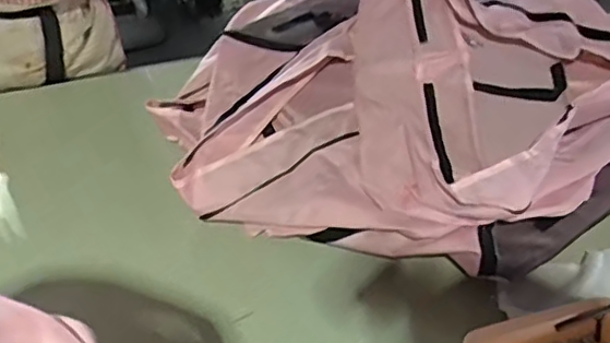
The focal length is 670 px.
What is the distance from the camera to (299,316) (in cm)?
87.2

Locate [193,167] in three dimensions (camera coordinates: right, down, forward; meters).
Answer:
(-0.157, -0.005, 0.975)

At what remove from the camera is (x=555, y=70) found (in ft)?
3.40

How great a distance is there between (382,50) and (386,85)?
0.07 m

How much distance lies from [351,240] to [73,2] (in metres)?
0.71

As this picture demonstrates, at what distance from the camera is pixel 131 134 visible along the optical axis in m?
1.26

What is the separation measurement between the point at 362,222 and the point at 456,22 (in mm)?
393

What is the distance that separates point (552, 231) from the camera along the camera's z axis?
0.91 m

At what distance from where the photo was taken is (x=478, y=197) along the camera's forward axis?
851 millimetres

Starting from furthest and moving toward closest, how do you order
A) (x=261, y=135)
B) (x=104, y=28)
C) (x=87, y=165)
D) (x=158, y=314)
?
(x=104, y=28) > (x=87, y=165) > (x=261, y=135) > (x=158, y=314)

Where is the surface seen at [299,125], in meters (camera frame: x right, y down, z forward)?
(-0.007, -0.069, 1.014)

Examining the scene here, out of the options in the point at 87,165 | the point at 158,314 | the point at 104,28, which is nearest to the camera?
the point at 158,314

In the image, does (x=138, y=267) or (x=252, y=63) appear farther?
(x=252, y=63)

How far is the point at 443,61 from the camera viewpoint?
3.435ft

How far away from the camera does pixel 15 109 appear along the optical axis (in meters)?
1.29

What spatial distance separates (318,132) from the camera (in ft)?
3.31

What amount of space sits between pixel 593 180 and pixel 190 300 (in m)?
0.56

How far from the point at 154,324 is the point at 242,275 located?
12.6 cm

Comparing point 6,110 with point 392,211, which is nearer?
point 392,211

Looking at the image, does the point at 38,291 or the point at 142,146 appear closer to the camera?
the point at 38,291

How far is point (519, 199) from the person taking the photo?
859 mm

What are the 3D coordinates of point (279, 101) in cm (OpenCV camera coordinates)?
(-3.8, -11.0, 106.1)

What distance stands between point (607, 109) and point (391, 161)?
1.306 feet
